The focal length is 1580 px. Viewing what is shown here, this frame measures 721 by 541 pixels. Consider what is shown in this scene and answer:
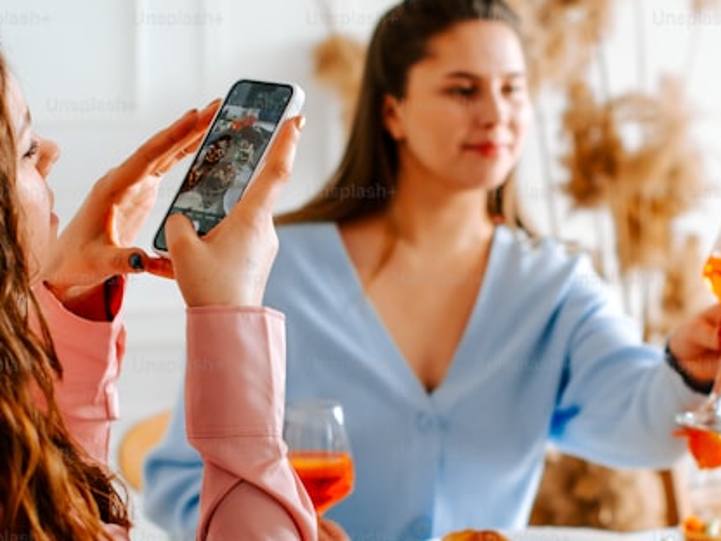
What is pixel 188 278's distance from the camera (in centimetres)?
124

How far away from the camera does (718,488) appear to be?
2723 mm

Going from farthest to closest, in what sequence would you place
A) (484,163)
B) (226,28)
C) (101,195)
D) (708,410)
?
1. (226,28)
2. (484,163)
3. (708,410)
4. (101,195)

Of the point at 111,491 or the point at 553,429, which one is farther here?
the point at 553,429

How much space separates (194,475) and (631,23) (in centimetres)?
224

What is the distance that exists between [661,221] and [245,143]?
2.85 metres

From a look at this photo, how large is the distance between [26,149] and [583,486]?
2773 mm

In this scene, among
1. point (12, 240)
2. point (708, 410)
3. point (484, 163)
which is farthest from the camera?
point (484, 163)

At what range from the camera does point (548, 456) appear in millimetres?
3961

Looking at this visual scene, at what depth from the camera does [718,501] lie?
8.79ft

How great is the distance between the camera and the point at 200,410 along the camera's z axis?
47.8 inches

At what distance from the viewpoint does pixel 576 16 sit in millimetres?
3981

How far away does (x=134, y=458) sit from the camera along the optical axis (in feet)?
9.74

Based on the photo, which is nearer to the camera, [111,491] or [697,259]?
[111,491]

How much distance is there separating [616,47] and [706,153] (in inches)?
15.0

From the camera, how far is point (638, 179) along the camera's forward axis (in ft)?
13.1

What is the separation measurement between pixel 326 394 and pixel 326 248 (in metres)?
0.26

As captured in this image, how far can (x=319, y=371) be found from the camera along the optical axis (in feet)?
8.67

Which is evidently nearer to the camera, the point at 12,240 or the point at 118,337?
the point at 12,240

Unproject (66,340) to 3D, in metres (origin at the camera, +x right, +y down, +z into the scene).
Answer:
(-0.28, 0.07, 1.55)

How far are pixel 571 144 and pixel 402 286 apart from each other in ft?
4.60

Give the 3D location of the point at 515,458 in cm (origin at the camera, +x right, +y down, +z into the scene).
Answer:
(26, 32, 266)

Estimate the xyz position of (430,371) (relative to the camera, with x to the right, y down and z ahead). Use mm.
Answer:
(120, 173, 2685)
